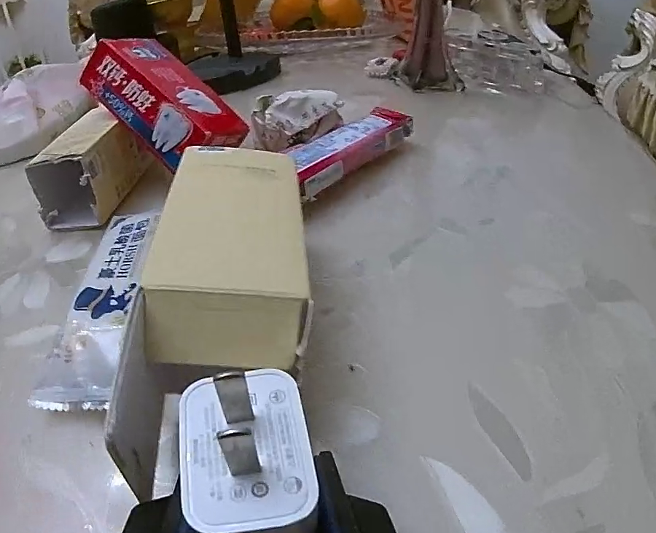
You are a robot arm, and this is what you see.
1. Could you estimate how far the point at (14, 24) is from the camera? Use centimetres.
240.0 cm
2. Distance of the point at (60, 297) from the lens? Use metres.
0.189 m
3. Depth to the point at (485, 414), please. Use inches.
5.4 in
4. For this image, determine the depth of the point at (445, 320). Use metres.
0.172 m
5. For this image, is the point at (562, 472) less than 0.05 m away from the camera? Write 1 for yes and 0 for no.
0
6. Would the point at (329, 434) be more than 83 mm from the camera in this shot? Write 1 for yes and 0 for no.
1
